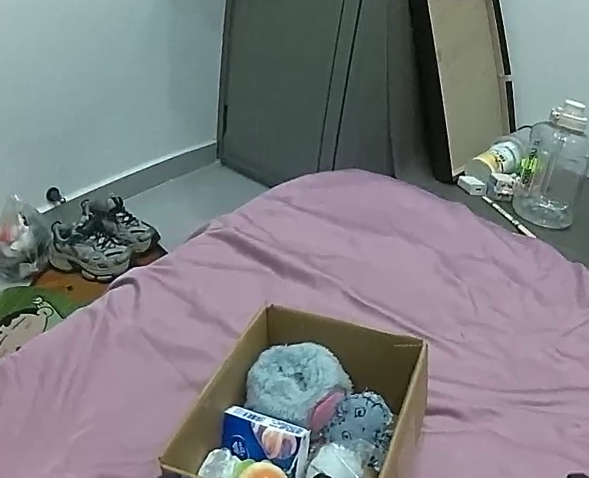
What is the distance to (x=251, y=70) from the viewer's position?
1750 mm

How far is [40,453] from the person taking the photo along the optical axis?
0.46 meters

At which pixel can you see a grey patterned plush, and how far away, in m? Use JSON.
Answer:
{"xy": [362, 418], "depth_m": 0.451}

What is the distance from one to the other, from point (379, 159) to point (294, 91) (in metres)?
0.35

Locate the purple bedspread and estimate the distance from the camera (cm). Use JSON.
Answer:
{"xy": [535, 368], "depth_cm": 57.3}

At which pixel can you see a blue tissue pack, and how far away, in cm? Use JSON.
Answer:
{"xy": [263, 436], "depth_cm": 42.6}

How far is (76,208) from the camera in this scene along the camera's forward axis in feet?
4.91

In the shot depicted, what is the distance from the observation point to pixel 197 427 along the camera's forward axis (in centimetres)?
40.0

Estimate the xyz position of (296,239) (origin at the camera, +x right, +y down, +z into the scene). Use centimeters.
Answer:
(0.2, 0.1, 75.1)

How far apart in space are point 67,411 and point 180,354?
131 mm

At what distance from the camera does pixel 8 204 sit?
1299 millimetres

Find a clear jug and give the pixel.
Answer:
[554, 164]

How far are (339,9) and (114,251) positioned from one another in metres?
0.85

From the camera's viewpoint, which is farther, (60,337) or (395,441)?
(60,337)

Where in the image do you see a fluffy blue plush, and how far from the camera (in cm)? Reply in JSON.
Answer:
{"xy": [294, 376], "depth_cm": 46.5}

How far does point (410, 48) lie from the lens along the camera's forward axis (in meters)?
0.96

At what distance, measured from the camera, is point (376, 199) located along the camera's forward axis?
2.793 feet

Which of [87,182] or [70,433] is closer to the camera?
[70,433]

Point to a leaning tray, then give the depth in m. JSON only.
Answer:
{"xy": [462, 69], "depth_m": 1.077}

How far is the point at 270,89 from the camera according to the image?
1.72 meters

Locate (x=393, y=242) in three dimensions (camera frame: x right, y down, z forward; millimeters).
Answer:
(132, 3, 760)

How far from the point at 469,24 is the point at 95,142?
3.407 ft

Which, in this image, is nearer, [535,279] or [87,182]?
[535,279]
